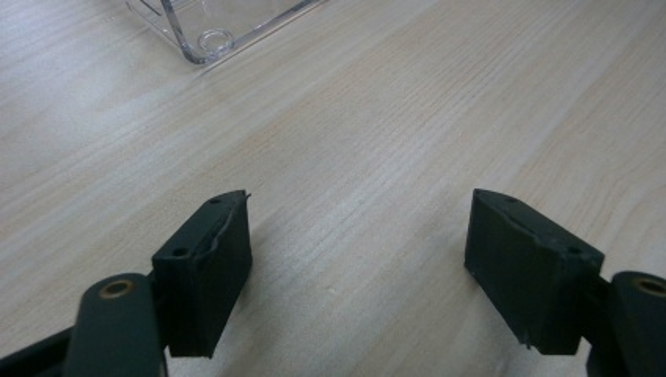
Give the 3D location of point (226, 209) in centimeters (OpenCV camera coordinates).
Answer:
(-2.5, 0.5, 8.1)

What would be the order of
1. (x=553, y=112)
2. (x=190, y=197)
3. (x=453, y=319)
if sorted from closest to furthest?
(x=453, y=319), (x=190, y=197), (x=553, y=112)

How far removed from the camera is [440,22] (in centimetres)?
17.3

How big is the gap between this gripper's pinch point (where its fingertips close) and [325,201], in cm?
1.5

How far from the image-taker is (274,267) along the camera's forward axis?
11.0 centimetres

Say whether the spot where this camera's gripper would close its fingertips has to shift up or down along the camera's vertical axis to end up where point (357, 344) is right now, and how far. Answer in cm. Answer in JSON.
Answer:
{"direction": "down", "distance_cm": 3.8}

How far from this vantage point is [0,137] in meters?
0.135

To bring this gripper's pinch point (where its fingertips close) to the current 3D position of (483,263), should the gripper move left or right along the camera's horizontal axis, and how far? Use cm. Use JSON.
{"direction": "right", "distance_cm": 2.9}

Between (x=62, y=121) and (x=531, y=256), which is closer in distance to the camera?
(x=531, y=256)

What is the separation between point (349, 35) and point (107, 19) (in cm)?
12.4

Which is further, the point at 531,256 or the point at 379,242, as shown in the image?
the point at 379,242

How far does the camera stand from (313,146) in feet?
0.440

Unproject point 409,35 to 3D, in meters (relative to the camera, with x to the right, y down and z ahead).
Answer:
(0.038, -0.076, 0.168)

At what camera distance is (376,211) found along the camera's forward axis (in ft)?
0.394

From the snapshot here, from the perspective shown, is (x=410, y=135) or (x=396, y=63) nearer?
(x=410, y=135)

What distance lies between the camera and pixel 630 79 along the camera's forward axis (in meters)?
0.154

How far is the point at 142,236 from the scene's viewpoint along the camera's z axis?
11.5 centimetres

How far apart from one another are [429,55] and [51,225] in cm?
16.8

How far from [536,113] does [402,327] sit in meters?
0.107

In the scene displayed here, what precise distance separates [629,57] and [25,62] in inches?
11.16

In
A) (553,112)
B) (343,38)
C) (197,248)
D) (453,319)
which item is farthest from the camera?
(343,38)

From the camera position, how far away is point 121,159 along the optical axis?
0.130 meters

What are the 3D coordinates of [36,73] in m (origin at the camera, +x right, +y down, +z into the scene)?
(-0.134, -0.053, 0.154)

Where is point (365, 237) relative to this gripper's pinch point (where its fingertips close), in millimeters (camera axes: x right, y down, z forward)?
(1, 9, 2)

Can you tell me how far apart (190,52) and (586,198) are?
0.175 metres

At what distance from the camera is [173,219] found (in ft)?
0.386

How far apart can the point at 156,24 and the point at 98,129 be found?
6.6cm
